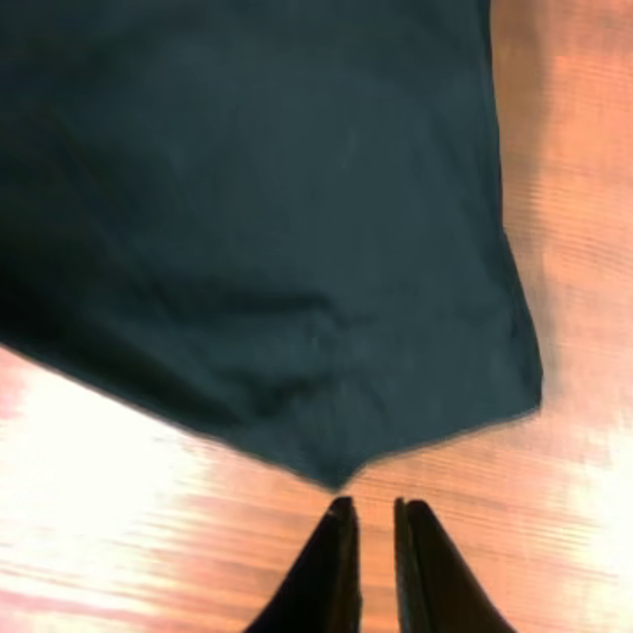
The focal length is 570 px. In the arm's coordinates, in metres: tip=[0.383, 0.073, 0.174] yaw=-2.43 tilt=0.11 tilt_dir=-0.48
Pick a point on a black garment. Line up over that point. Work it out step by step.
Black garment: at (169, 185)
Where the gripper would land: (405, 273)
Gap right in the image: about -0.104 m
Gap up in the image: about 0.037 m
Image right, in the arm's axes = (cos(yaw), sin(yaw)) = (cos(-2.43), sin(-2.43)) = (-0.757, -0.653)
Image up, in the arm's axes = (-sin(yaw), cos(yaw)) = (0.653, -0.757)
Move = gap right * image right + gap up * image up = -0.104 * (-0.757, -0.653) + 0.037 * (0.653, -0.757) = (0.103, 0.040) m
New position = tip + move = (0.383, 0.073) + (0.103, 0.040) = (0.486, 0.113) m
Distance to move = sqrt(0.103^2 + 0.040^2) = 0.110 m
Lined up to begin with (within 0.02 m)? 0.110 >= 0.02, so no
